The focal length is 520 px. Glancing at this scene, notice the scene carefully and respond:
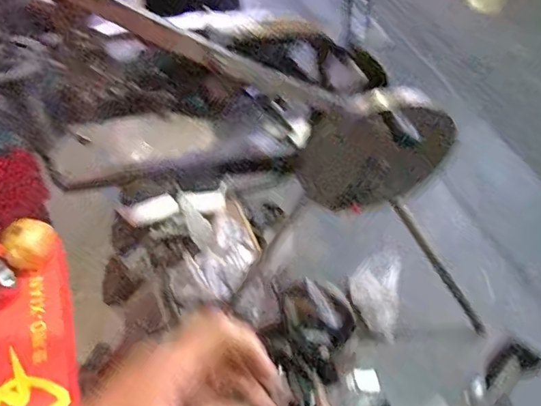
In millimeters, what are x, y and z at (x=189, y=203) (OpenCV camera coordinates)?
(-138, 1, 889)

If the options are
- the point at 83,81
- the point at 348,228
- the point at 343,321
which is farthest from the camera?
the point at 348,228

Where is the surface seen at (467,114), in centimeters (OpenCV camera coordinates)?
(53.2, -24.3, 146.2)

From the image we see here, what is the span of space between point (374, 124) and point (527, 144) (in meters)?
0.901

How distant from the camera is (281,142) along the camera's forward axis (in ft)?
1.971

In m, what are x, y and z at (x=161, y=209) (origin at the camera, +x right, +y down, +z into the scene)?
(-0.181, 0.011, 0.854)

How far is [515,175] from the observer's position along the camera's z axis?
1.324m

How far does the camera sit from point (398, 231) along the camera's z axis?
0.908 m

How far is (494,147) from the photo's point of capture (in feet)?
4.513

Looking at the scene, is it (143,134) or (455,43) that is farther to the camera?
(455,43)

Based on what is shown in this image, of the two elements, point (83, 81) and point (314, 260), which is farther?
point (314, 260)

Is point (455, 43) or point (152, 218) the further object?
point (455, 43)

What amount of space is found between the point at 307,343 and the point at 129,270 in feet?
1.023

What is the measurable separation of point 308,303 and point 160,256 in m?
0.251

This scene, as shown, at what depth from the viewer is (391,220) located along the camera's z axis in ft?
2.965

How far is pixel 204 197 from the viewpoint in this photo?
0.912 meters

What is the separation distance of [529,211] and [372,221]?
22.29 inches

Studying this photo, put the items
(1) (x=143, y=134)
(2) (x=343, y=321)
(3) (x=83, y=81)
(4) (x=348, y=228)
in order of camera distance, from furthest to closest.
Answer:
1. (4) (x=348, y=228)
2. (2) (x=343, y=321)
3. (1) (x=143, y=134)
4. (3) (x=83, y=81)

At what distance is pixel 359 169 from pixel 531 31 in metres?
1.032

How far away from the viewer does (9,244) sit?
29.53 inches

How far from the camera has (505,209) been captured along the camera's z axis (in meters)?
1.314

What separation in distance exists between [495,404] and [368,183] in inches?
15.23

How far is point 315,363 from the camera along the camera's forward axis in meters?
0.800
